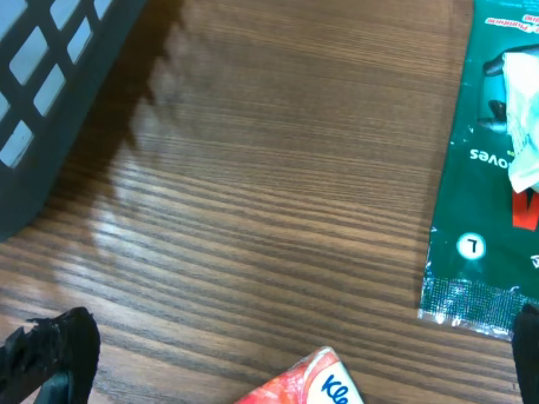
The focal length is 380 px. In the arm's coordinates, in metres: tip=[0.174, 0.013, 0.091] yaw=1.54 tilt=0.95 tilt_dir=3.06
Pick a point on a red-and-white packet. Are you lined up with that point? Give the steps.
Red-and-white packet: pixel (317, 382)
Spot straight below the gripper: (293, 361)
Offset right in the picture: about 0.010 m
Offset up in the picture: about -0.010 m
Picture right, in the arm's axes = (cos(yaw), sin(yaw)) = (cos(1.54), sin(1.54)) = (0.031, 1.000)
Picture up, in the arm's axes = (-sin(yaw), cos(yaw)) = (-1.000, 0.031)
Move = offset right * picture right + offset up * picture up = 0.010 * (0.031, 1.000) + (-0.010) * (-1.000, 0.031) = (0.010, 0.010) m
Goal = tip + move = (0.174, 0.013) + (0.010, 0.010) = (0.184, 0.023) m
Distance to move = sqrt(0.010^2 + 0.010^2) = 0.014 m
Lined up (within 0.02 m)? 0.014 < 0.02, so yes
